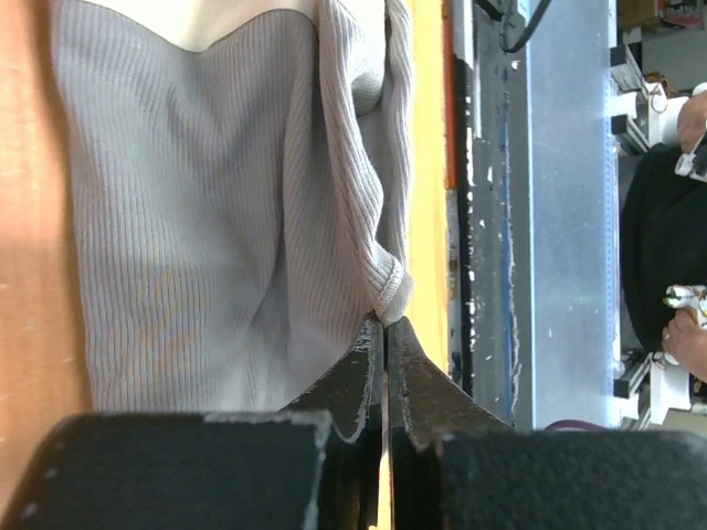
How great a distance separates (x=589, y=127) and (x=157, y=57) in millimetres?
620

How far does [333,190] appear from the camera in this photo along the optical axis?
152 mm

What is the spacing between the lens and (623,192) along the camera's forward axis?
82.8 centimetres

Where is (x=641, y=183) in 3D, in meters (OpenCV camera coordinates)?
(0.541, -0.153, 0.855)

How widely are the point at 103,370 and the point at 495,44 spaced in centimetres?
36.6

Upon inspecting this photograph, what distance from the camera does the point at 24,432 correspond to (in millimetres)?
136

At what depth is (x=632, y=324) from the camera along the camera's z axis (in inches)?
35.06

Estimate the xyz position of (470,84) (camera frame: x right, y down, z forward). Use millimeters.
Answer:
(87, -135, 350)

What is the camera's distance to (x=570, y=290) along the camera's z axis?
0.549m

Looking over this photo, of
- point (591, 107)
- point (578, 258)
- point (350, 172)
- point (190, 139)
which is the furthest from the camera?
point (591, 107)

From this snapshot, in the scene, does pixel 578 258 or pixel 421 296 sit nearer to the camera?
pixel 421 296

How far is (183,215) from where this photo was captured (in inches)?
6.08

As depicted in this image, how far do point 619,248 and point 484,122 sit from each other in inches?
25.72

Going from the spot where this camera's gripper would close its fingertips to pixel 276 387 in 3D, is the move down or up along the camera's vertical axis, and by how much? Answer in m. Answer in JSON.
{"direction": "down", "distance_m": 0.025}

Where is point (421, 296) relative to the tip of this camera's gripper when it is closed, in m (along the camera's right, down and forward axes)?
(0.032, 0.001, 0.145)

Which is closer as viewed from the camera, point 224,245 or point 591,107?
point 224,245

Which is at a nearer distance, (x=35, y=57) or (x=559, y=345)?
(x=35, y=57)

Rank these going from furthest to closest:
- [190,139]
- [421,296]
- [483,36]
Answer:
[483,36] → [421,296] → [190,139]

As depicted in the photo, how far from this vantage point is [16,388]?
0.441 ft

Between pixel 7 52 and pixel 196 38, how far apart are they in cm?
5.1

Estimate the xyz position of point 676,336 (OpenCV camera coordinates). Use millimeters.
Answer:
(584, 129, 812)

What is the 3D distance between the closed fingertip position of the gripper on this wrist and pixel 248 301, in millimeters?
50

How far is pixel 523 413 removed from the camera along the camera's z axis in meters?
0.419

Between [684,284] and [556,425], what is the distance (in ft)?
1.620

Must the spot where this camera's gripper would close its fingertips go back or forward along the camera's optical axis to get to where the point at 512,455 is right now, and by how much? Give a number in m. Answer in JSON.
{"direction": "back", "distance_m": 0.117}

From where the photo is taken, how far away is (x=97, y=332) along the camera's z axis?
14.5 cm

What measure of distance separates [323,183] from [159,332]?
0.068 meters
